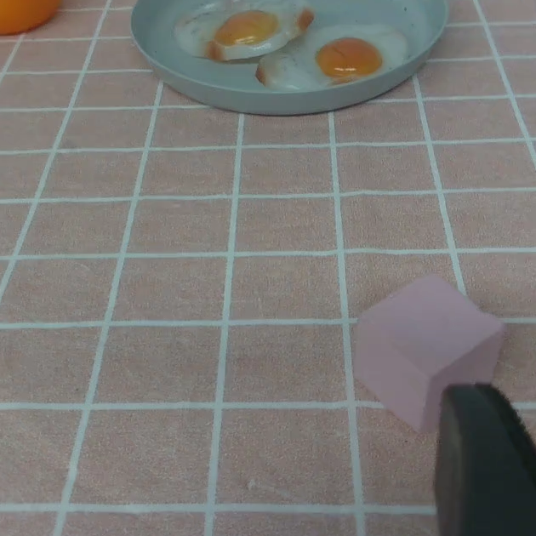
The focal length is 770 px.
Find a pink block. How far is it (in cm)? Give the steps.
Location: (425, 338)
Endpoints: (377, 397), (472, 302)
Size in pixels = sqrt((472 - 377)^2 + (397 - 302)^2) = 134 px
True size ≈ 4.7 cm
Distance = focal length * true size / size in pixels = 770 * 4.7 / 134 = 27.0 cm
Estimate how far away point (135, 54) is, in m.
0.469
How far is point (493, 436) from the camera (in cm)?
9.4
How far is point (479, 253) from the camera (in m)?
0.329
